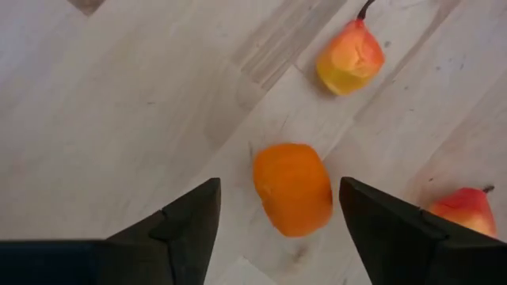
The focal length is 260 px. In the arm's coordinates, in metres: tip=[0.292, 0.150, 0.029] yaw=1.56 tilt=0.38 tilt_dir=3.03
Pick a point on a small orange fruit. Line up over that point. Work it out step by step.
Small orange fruit: at (291, 178)
Where the gripper would land: (279, 187)
Error right in the image ≈ 0.005 m
Error up in the image ≈ 0.004 m
Image right, in the arm's axes = (cos(yaw), sin(yaw)) = (cos(1.56), sin(1.56)) = (0.011, 1.000)
Image up, in the arm's axes = (-sin(yaw), cos(yaw)) = (-1.000, 0.011)
Move = error right × image right + error up × image up = 0.005 × (0.011, 1.000) + 0.004 × (-1.000, 0.011) = (-0.004, 0.005) m
New position = tip + move = (0.292, 0.150) + (-0.004, 0.005) = (0.288, 0.155) m
Length of the move = √((-0.004)² + 0.005²) = 0.006 m
Lined up before moving (within 0.02 m)? 0.006 < 0.02, so yes
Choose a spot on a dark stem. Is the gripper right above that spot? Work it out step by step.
Dark stem: at (361, 15)
Where the gripper would land: (279, 187)
Error right in the image ≈ 0.048 m
Error up in the image ≈ 0.089 m
Image right, in the arm's axes = (cos(yaw), sin(yaw)) = (cos(1.56), sin(1.56)) = (0.011, 1.000)
Image up, in the arm's axes = (-sin(yaw), cos(yaw)) = (-1.000, 0.011)
Move = error right × image right + error up × image up = 0.048 × (0.011, 1.000) + 0.089 × (-1.000, 0.011) = (-0.088, 0.049) m
New position = tip + move = (0.292, 0.150) + (-0.088, 0.049) = (0.204, 0.199) m
Length of the move = √((-0.088)² + 0.049²) = 0.101 m
Lined up (within 0.02 m)? 0.101 ≥ 0.02, so no
